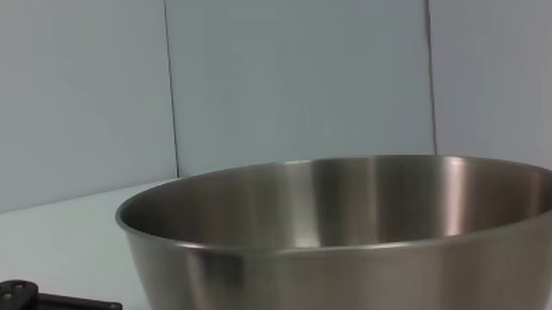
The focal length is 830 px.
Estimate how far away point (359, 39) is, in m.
0.79
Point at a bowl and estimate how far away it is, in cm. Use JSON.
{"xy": [343, 288], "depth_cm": 31.0}
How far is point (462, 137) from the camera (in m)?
0.71
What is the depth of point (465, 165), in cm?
47.7
